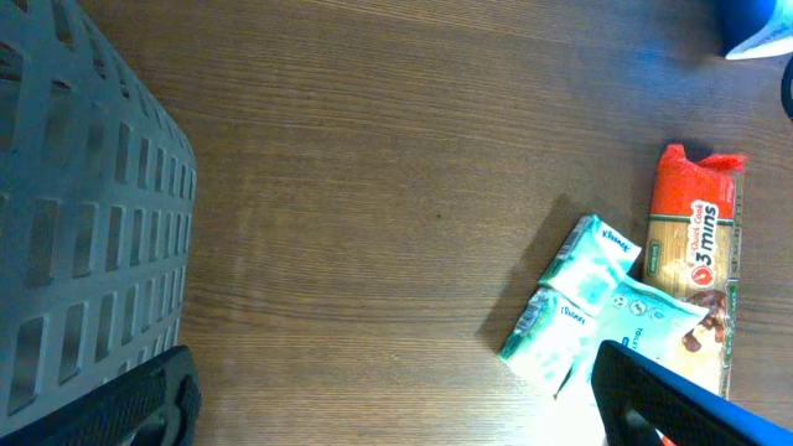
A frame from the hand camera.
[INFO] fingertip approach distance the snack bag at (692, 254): 24.3 cm
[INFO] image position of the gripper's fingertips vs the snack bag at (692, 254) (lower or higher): Lower
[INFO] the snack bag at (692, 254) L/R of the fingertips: Right
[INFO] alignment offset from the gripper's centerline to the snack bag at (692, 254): Right: 26.8 cm / down: 11.3 cm
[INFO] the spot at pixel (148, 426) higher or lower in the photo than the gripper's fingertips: Lower
